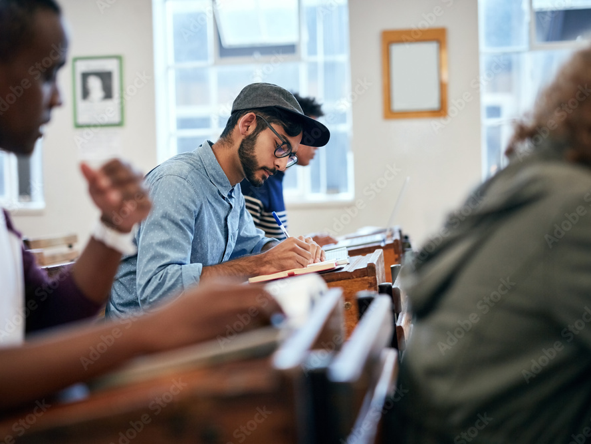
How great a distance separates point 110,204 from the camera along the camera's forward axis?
32.8 inches

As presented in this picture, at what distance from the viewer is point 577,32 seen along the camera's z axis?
525cm

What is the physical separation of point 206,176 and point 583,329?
1354mm

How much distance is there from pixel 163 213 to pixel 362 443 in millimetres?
1100

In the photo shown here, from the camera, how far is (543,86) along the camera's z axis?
0.83 meters

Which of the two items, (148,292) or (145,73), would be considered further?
(145,73)

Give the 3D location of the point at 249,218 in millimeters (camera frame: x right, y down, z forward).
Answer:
(-175, -15, 2236)

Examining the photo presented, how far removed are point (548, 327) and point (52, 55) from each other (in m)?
0.73

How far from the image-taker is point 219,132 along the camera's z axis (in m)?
5.47

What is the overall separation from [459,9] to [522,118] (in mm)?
4607

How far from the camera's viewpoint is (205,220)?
5.85 ft

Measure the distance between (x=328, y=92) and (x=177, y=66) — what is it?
55.9 inches

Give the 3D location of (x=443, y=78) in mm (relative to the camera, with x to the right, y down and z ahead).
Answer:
(1275, -1230, 5073)

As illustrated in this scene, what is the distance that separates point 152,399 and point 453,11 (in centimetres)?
513

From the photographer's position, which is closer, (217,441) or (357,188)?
(217,441)

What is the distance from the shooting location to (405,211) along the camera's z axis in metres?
5.18

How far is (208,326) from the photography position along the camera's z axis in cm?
62

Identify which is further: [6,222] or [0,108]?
[6,222]

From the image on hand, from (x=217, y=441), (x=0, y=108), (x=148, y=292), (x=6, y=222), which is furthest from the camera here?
(x=148, y=292)

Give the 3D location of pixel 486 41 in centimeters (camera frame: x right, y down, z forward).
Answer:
(170, -161, 527)

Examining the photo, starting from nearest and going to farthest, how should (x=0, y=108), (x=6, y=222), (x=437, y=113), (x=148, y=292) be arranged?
(x=0, y=108), (x=6, y=222), (x=148, y=292), (x=437, y=113)

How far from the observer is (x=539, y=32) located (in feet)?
17.1

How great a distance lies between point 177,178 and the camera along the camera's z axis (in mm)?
1718
